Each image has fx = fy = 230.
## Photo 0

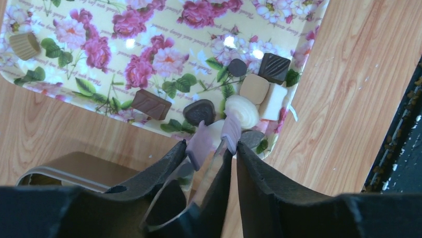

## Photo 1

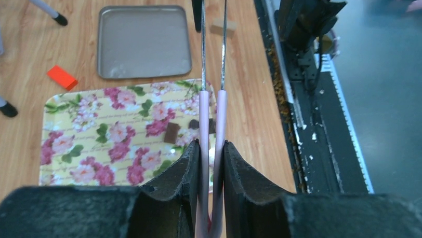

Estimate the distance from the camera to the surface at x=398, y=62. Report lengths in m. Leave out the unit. 0.54
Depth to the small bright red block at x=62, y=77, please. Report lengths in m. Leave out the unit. 0.41
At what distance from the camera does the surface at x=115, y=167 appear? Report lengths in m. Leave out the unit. 0.37
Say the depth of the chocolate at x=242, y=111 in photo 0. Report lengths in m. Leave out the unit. 0.22
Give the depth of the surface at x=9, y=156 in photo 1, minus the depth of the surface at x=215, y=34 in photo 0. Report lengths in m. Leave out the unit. 0.13
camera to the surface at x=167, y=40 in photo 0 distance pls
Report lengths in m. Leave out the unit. 0.23
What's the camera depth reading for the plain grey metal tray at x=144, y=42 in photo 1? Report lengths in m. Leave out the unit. 0.47
